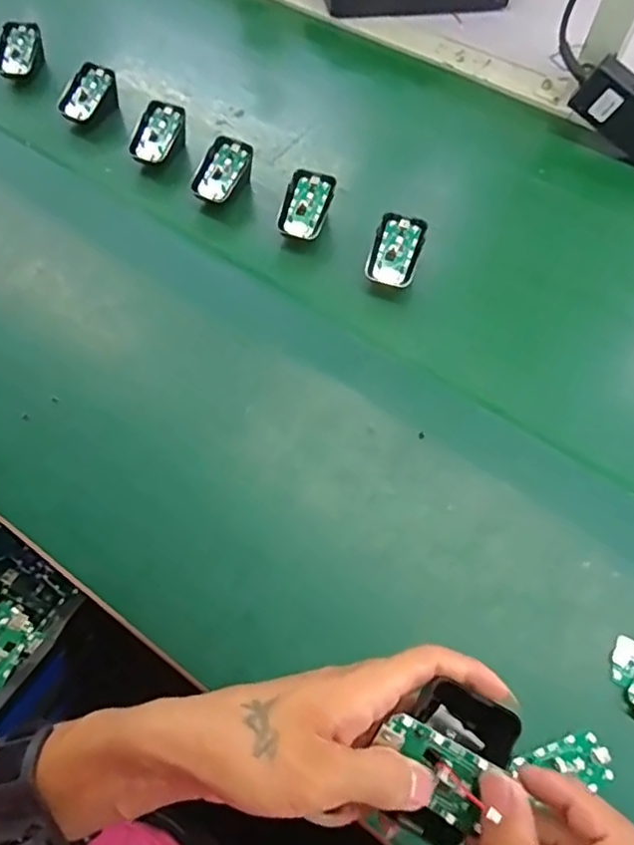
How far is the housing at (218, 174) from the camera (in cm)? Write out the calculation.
Endpoints: (240, 140), (209, 202)
Real size ≈ 7.0 cm
Apparent size = √((240 - 209)² + (202 - 140)²) = 69 px
Focal length ≈ 600 px
Distance = focal length · real size / apparent size = 600 · 7.0 / 69 = 60.9 cm
